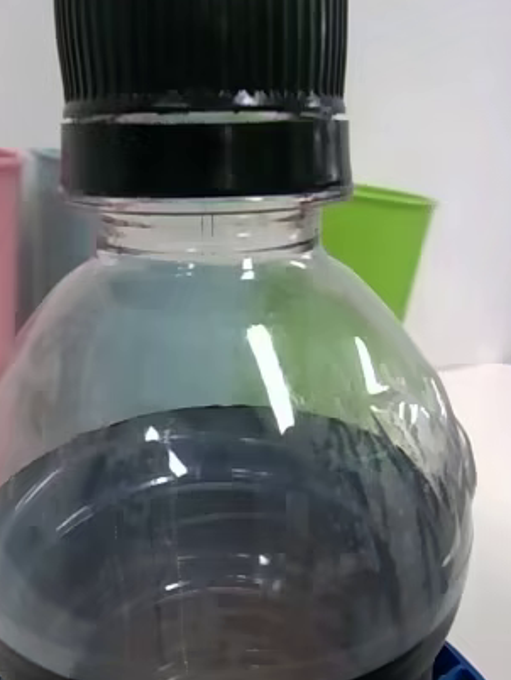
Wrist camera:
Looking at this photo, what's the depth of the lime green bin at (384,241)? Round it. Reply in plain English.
The z-distance from the camera to the lime green bin at (384,241) is 20 inches.

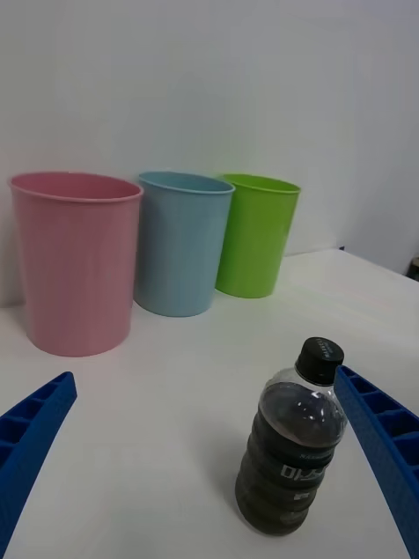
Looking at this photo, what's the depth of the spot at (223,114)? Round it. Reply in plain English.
The z-distance from the camera to the spot at (223,114) is 26 inches.

